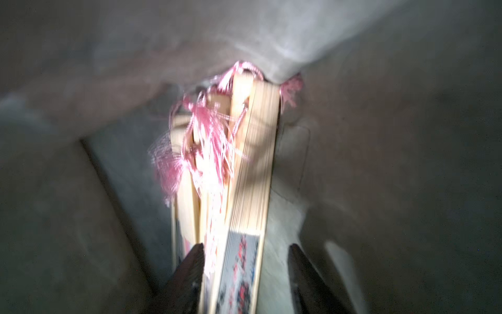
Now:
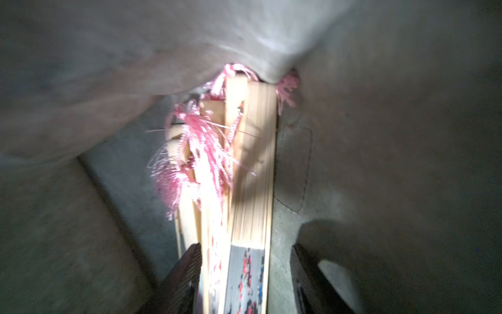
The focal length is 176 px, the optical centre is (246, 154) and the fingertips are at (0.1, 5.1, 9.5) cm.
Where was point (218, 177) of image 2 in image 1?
[221, 166]
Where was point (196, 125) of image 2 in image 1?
[204, 115]
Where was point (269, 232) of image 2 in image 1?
[265, 220]
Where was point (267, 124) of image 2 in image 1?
[269, 120]
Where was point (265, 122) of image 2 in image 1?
[268, 119]
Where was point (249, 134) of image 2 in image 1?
[251, 128]
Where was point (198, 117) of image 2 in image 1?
[205, 108]
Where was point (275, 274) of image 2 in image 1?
[268, 257]
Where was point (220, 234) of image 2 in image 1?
[218, 221]
